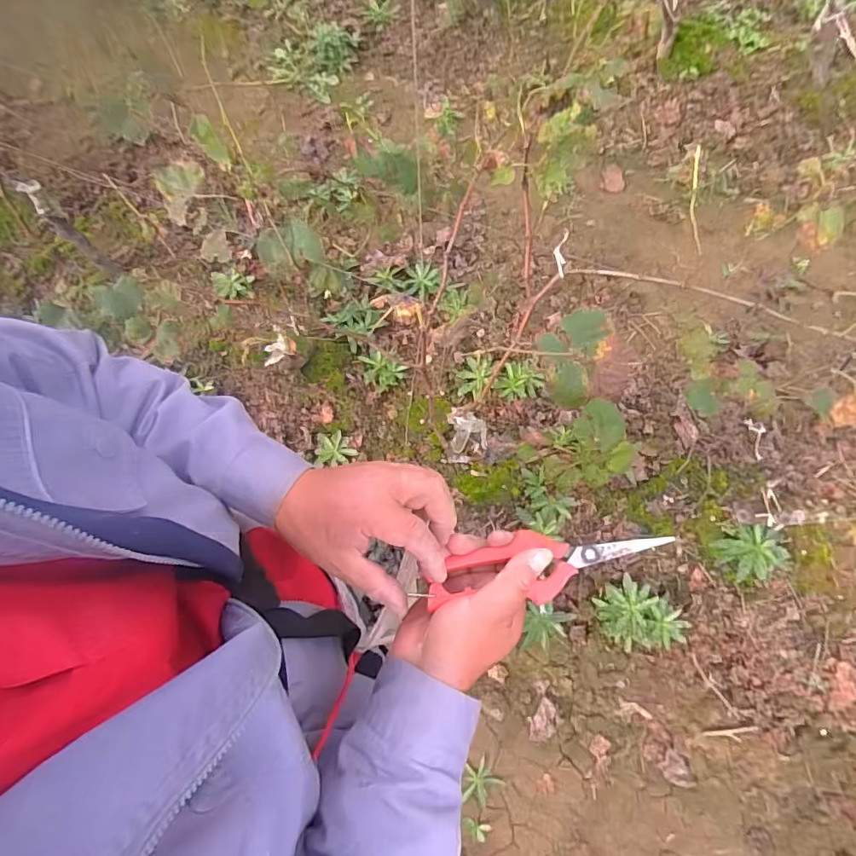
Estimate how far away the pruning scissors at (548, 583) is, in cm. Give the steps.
Opposite edges: (450, 556), (672, 543)
Real span across the view ≈ 17.1 cm
Span in pixels = √((672 - 450)² + (556 - 543)²) = 222 px
Focal length ≈ 490 px
Depth = focal length · real span / span in pixels = 490 · 17.1 / 222 = 37.7 cm
